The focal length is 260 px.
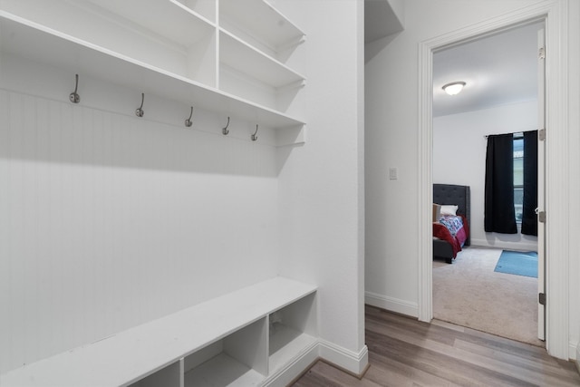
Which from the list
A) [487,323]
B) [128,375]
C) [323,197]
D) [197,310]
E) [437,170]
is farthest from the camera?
[437,170]

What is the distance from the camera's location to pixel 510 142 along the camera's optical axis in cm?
478

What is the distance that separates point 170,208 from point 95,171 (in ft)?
1.14

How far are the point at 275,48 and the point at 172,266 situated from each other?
5.19ft

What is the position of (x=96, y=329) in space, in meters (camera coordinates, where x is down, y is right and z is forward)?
(0.55, -0.78, 1.06)

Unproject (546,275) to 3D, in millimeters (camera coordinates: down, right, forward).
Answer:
(532, 1677, 1723)

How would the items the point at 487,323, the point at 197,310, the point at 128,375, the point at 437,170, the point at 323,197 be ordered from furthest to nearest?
the point at 437,170
the point at 487,323
the point at 323,197
the point at 197,310
the point at 128,375

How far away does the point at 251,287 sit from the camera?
165cm

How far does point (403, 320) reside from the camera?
2.16m

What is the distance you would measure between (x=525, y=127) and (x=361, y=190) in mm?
5002

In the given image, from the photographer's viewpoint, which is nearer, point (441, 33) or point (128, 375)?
point (128, 375)

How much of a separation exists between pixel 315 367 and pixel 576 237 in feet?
5.86

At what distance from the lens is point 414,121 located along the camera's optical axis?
2189mm

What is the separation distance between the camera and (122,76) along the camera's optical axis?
3.38 ft

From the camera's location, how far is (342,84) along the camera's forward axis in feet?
5.16

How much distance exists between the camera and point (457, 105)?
4852 millimetres

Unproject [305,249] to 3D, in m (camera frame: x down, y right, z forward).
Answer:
(0.37, 0.10, 1.74)

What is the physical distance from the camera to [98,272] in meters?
1.07

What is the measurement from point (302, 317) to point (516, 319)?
1806 mm

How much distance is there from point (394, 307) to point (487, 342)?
2.13 ft

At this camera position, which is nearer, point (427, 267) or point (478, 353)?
point (478, 353)

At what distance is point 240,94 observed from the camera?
164 centimetres

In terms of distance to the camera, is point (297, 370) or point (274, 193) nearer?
point (297, 370)
